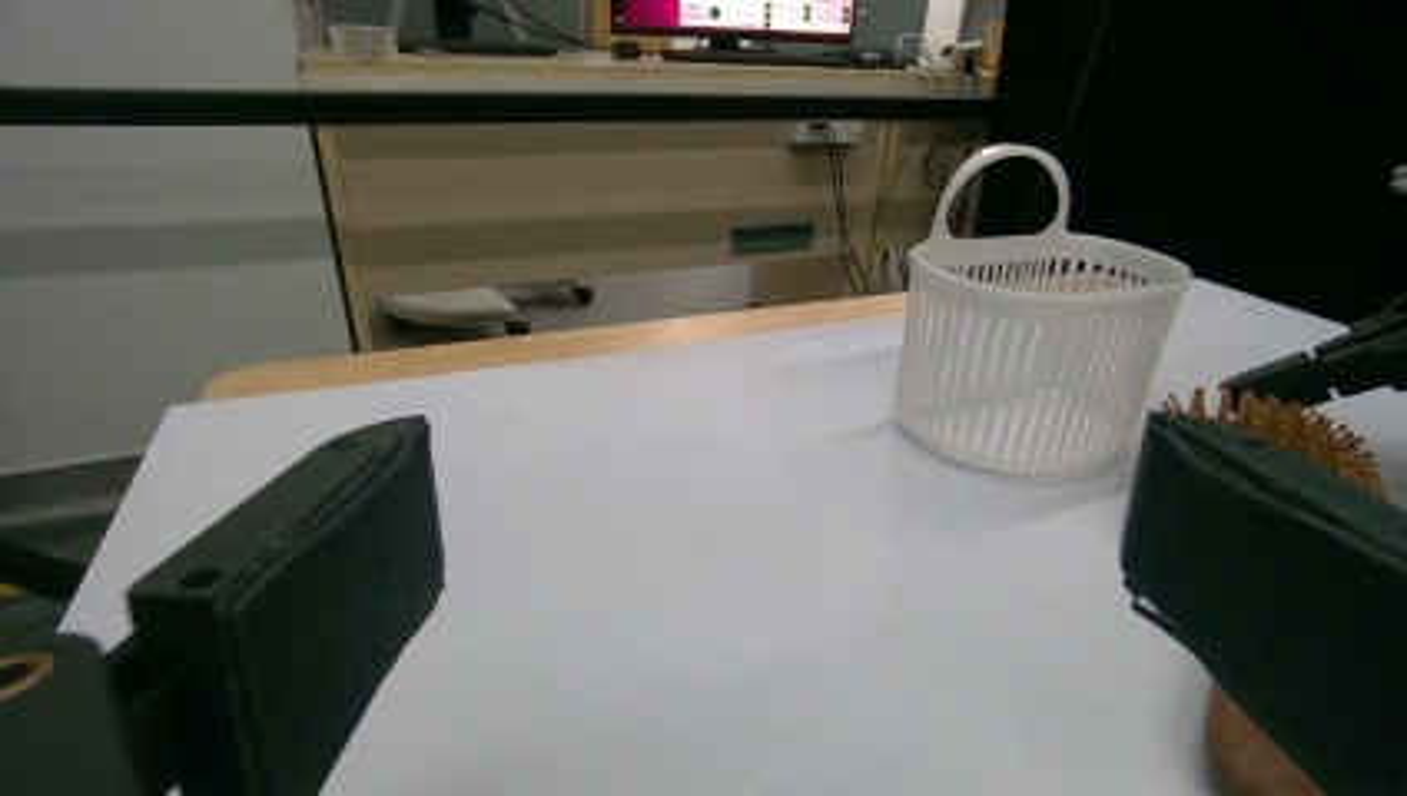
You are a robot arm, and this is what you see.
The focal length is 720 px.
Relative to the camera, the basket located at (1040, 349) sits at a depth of 31 centimetres.
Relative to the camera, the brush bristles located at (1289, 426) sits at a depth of 34 centimetres.
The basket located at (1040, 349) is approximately 12 centimetres in width.
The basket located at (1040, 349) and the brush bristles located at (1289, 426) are 14 centimetres apart.
